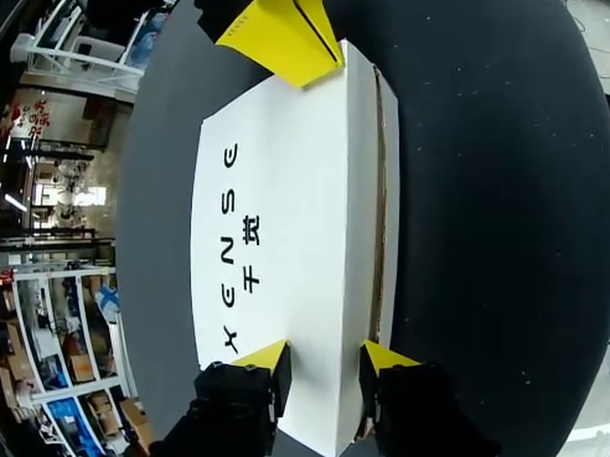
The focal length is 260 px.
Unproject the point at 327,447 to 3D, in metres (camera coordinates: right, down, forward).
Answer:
(0.009, 0.108, 0.095)

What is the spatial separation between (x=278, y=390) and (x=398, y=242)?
96mm

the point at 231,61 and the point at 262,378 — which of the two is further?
the point at 231,61

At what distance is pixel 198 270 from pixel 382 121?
0.464 feet

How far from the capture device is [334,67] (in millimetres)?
90

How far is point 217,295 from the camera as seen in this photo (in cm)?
14.6

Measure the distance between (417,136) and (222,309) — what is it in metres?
0.149

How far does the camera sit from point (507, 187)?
0.338ft

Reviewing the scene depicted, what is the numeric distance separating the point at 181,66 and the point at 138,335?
0.461 metres

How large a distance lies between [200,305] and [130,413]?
2.045 m

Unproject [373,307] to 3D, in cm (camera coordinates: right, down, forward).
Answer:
(3.0, 3.5, 10.9)

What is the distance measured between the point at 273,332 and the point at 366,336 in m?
0.043

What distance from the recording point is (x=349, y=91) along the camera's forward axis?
0.303 feet

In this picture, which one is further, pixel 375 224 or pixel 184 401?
pixel 184 401

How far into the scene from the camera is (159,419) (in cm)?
38.8

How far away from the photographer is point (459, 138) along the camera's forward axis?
0.118m

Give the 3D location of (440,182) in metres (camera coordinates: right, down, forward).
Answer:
(0.071, -0.026, 0.124)

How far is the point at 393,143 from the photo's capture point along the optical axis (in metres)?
0.125

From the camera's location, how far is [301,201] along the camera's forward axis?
104mm

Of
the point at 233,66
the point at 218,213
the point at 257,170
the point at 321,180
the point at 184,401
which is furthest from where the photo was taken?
the point at 184,401

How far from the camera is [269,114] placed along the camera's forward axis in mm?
119

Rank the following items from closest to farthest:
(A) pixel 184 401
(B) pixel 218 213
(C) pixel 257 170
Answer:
(C) pixel 257 170, (B) pixel 218 213, (A) pixel 184 401

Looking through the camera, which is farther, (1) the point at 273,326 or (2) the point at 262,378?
(1) the point at 273,326
